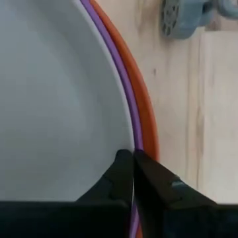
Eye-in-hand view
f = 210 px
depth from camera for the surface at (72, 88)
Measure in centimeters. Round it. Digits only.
11
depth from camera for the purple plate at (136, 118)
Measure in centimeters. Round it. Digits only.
11
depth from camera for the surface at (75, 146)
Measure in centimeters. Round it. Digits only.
12
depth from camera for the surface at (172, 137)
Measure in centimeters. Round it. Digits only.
12
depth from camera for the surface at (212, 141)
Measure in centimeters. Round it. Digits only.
13
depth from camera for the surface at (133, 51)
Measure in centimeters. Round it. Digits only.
11
